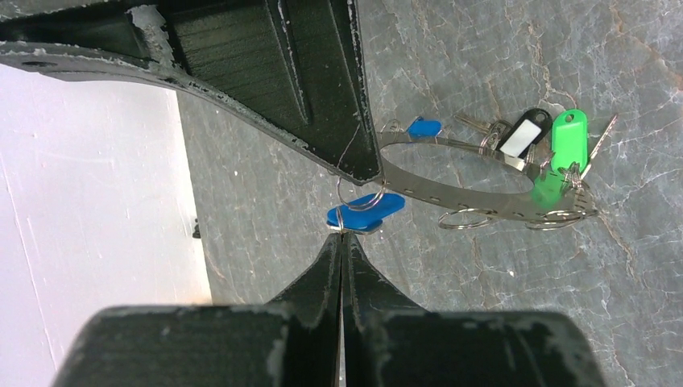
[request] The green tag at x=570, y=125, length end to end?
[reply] 3.8 centimetres.
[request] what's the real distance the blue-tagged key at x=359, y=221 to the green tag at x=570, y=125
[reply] 17.3 centimetres.
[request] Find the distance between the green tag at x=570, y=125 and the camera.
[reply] 23.2 centimetres.
